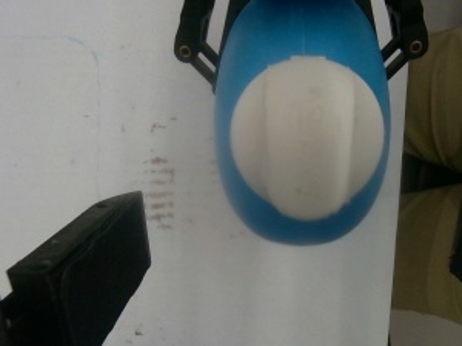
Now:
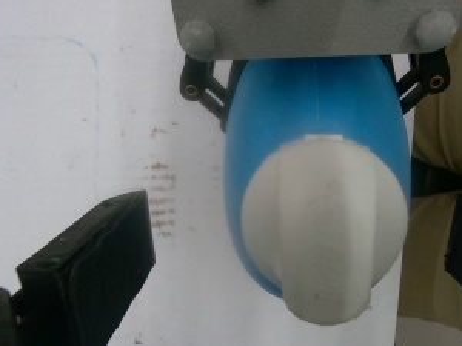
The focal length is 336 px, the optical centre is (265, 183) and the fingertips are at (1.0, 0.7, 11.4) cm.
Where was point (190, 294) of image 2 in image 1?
[189, 285]
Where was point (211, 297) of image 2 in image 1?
[210, 288]
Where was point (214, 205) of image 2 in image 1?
[213, 198]
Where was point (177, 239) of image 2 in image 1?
[177, 231]
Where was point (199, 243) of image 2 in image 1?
[197, 235]
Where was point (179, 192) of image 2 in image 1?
[178, 186]
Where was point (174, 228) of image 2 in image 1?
[173, 221]
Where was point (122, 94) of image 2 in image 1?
[122, 91]
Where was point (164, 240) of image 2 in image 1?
[163, 233]
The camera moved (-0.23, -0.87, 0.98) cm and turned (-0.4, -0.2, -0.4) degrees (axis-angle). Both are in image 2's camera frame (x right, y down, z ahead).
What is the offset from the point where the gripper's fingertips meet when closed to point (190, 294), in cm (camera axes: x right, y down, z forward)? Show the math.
In image 1: (189, 285)
Lens distortion: small
Corrected for the turn = (189, 285) rotated by (0.4, 0.2, 0.4) degrees = (190, 282)
Shift in y = 282 - 294 = -12 px
Pixels from centre = 282 - 183 = 99 px
Depth = (focal length * move down - pixels from centre * move ahead) / shift = (336 * (-0.87) - 99 * 0.98) / (-12) = (-292.32 - 97.02) / (-12) = -389.34 / (-12) = 32.4 cm
Right of the camera = (x - centre x) * depth / focal length = (190 - 265) * 32.4 / 336 = -7.2 cm
Down from the camera = (y - centre y) * depth / focal length = (294 - 183) * 32.4 / 336 = 10.7 cm
From the fingertips = (right, down, depth) - fingertips = (-7.2, 10.7, 32.4) - (1.0, 0.7, 11.4) = (-8.2, 10.0, 21.0) cm
Between the fingers? no
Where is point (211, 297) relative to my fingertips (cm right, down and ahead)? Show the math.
In image 1: (210, 288)
Lens distortion: small
Corrected for the turn = (210, 288) rotated by (0.4, 0.2, 0.4) degrees = (211, 285)
Shift in y = 285 - 297 = -12 px
Pixels from centre = 285 - 183 = 102 px
Depth = (focal length * move down - pixels from centre * move ahead) / shift = (336 * (-0.87) - 102 * 0.98) / (-12) = (-292.32 - 99.96) / (-12) = -392.28 / (-12) = 32.7 cm
Right of the camera = (x - centre x) * depth / focal length = (211 - 265) * 32.7 / 336 = -5.3 cm
Down from the camera = (y - centre y) * depth / focal length = (297 - 183) * 32.7 / 336 = 11.1 cm
From the fingertips = (right, down, depth) - fingertips = (-5.3, 11.1, 32.7) - (1.0, 0.7, 11.4) = (-6.3, 10.4, 21.3) cm
Between the fingers? no
